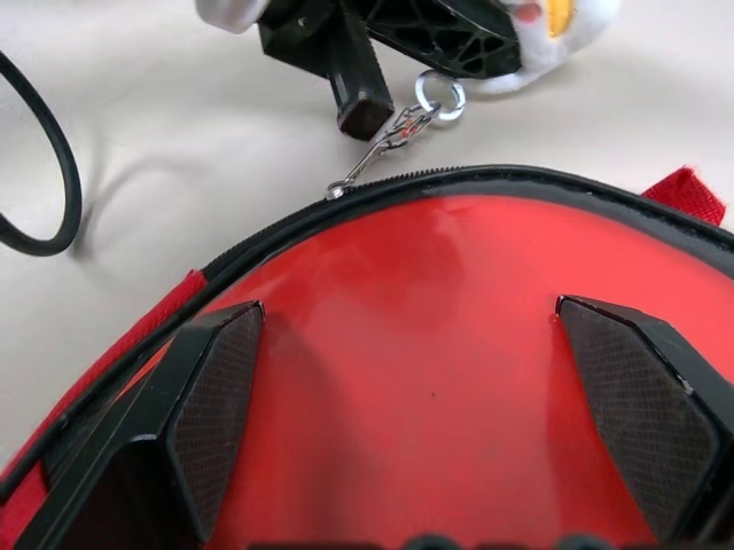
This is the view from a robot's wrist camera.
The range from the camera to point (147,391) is 0.07m.
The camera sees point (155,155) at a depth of 0.16m.
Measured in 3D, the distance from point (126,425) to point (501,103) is 0.16m.
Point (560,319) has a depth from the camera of 0.10m.
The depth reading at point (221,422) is 0.08m.
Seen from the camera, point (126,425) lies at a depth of 0.06m.
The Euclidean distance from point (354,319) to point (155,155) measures 0.11m.
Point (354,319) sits 0.10m from the camera.
